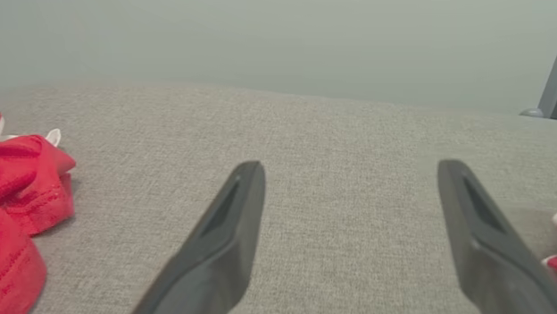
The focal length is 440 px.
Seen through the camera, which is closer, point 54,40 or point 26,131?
point 26,131

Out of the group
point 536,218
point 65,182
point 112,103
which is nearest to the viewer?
point 536,218

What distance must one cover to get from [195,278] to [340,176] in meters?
0.218

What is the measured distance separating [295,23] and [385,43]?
13.8cm

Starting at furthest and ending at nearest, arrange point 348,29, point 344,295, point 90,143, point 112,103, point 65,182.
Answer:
point 348,29
point 112,103
point 90,143
point 65,182
point 344,295

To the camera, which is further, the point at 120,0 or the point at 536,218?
the point at 120,0

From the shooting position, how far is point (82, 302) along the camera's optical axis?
0.706 ft

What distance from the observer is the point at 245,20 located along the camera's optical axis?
0.667 metres

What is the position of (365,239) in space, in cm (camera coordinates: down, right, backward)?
(4.5, 4.7, -23.7)

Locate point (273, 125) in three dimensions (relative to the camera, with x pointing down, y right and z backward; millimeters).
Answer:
(-25, -3, -353)

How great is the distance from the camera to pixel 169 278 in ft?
0.250

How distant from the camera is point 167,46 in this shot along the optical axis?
2.347ft

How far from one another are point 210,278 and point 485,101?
0.692 metres

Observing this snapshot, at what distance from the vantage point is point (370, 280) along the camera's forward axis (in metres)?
0.214

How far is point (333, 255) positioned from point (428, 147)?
136 mm

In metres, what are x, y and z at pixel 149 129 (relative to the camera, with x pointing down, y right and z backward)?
(-0.021, -0.093, -0.347)

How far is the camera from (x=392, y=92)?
0.684m

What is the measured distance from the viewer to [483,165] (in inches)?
11.68

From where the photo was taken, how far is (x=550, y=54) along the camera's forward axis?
1.985 feet

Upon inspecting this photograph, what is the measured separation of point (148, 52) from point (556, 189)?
24.68 inches

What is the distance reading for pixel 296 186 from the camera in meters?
0.277

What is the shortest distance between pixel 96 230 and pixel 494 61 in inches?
23.51

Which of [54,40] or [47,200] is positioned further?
[54,40]
